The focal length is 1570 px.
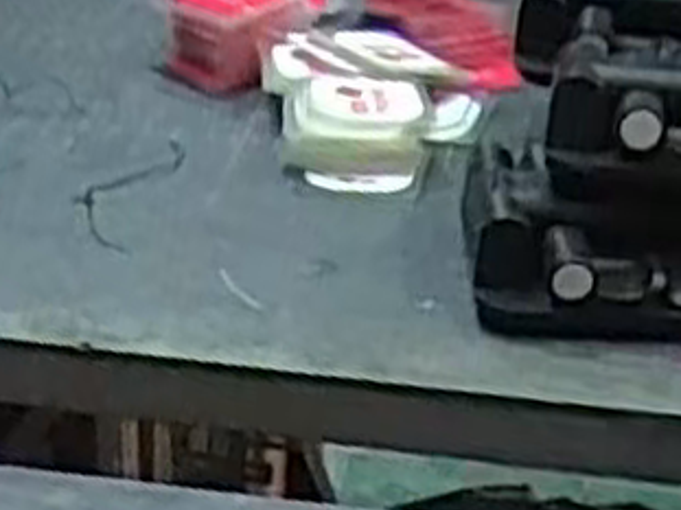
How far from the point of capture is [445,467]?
1.145ft

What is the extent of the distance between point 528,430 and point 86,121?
0.188 metres

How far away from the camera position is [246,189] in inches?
16.87

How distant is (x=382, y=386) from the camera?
0.346 metres

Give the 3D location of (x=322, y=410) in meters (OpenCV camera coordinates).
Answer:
(-0.004, 0.034, 0.349)

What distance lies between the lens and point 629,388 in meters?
0.345

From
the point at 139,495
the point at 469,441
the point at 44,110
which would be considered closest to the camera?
the point at 139,495

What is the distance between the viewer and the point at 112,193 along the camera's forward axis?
42.6 centimetres

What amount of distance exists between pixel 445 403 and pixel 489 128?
0.519 feet

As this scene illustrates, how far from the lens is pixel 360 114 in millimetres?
443

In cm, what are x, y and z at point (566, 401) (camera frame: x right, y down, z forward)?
(4.8, 3.1, 34.1)

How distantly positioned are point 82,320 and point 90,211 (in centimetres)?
6.3

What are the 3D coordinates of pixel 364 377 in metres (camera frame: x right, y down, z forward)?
(0.005, 0.027, 0.347)

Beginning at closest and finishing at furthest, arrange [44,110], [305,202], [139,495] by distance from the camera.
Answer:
1. [139,495]
2. [305,202]
3. [44,110]

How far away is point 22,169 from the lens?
0.438 metres

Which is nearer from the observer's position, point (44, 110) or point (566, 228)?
point (566, 228)

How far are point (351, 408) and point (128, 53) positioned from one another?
0.204 metres

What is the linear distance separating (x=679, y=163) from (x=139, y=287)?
0.424ft

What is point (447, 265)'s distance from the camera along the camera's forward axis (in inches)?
15.35

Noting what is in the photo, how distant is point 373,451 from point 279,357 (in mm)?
29

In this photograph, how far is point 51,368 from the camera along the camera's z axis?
357 mm

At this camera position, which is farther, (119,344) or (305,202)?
(305,202)
